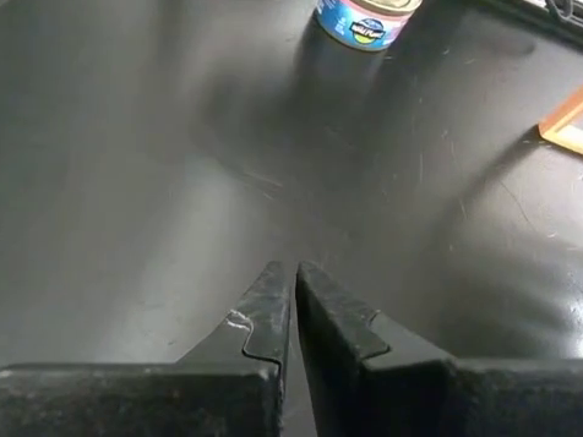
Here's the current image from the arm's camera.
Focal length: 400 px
Q: how far ahead of the gripper tips is the blue-and-red labelled can along its axis
A rough figure will do.
A: 27 cm.
Q: Determine if the blue-and-red labelled can is positioned left of the end effector. Answer yes or no.
A: No.
Q: In this wrist-cam shot, should you move up or down to point straight at the blue-and-red labelled can?
A: Up.
